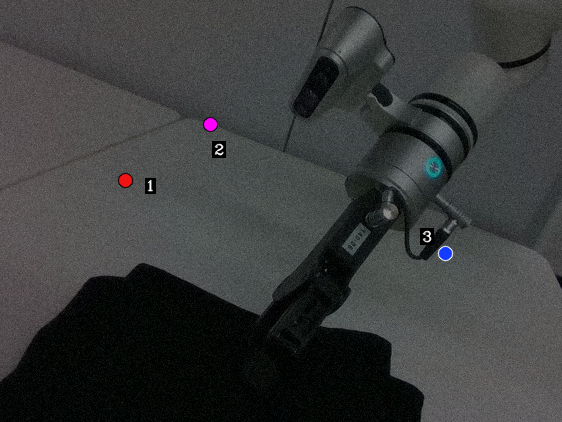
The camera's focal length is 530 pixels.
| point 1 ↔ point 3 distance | 16 inches |
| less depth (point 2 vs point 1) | point 1 |
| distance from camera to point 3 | 27 inches |
